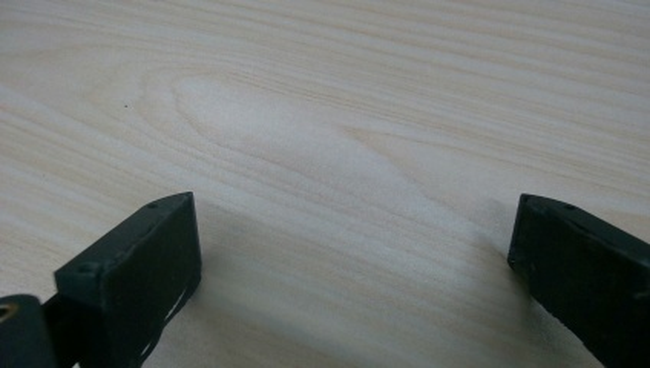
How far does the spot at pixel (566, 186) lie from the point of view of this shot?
Approximately 109 millimetres
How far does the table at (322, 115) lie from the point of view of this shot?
Approximately 122 millimetres
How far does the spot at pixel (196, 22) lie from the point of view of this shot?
Approximately 146 millimetres
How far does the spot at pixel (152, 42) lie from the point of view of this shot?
Approximately 141 millimetres
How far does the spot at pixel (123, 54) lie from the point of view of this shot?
Approximately 137 millimetres
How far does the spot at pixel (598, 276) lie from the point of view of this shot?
Approximately 62 millimetres
